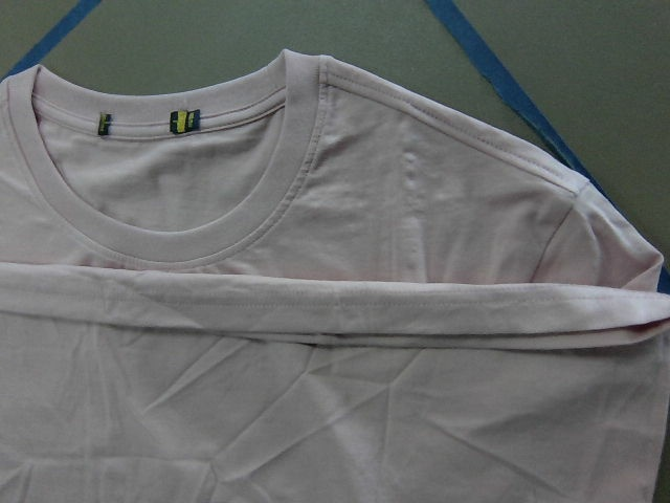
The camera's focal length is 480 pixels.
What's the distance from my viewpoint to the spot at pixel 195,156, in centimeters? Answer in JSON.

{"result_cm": 26.0}

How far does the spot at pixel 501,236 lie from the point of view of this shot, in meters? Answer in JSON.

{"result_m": 0.222}

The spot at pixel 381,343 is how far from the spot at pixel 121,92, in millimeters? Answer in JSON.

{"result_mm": 199}

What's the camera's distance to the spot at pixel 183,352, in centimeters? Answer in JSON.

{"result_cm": 25.9}

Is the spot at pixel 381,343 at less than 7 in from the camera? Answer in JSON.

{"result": false}

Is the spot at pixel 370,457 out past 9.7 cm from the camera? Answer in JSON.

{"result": true}

